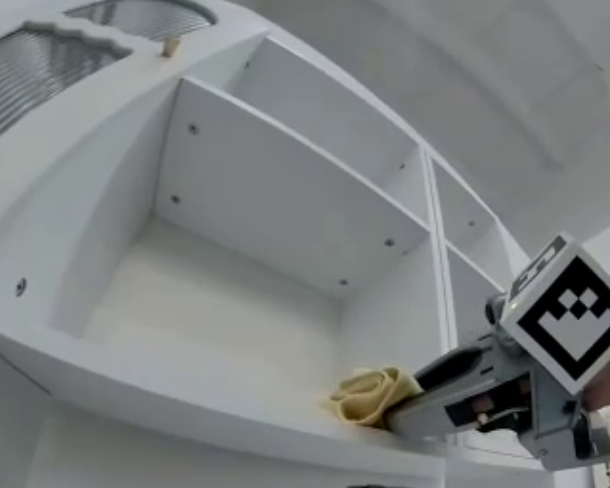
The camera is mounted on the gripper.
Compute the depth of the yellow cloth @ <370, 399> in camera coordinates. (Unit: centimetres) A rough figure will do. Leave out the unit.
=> 19
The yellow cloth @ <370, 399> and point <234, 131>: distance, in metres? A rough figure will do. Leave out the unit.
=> 0.35
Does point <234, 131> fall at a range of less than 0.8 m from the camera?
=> yes
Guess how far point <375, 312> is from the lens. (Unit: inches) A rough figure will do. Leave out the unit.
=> 18
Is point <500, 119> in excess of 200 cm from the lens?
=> yes
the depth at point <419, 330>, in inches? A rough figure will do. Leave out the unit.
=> 13
